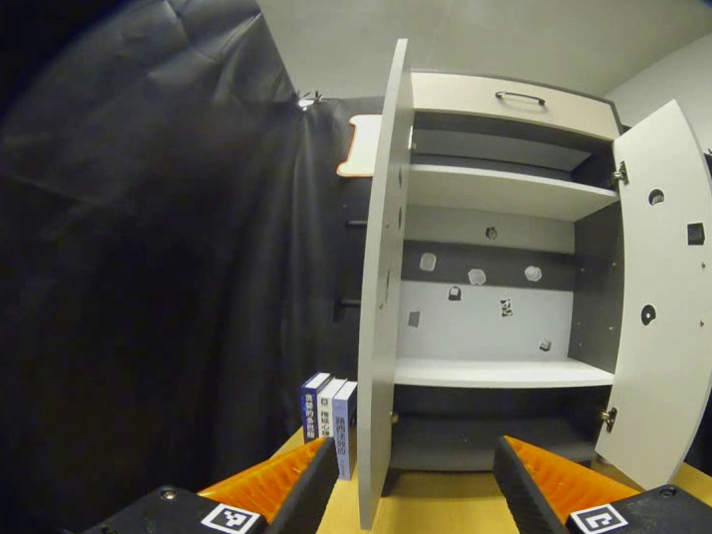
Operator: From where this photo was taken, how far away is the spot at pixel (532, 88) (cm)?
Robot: 54.5 centimeters
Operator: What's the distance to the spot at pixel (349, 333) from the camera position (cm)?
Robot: 101.8 centimeters
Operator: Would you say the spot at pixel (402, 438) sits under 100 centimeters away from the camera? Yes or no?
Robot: yes
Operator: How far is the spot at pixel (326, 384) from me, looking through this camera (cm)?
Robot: 71.9 centimeters
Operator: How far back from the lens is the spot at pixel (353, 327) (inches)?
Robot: 40.1 inches
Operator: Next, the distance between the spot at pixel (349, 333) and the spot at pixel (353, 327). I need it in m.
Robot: 0.026 meters
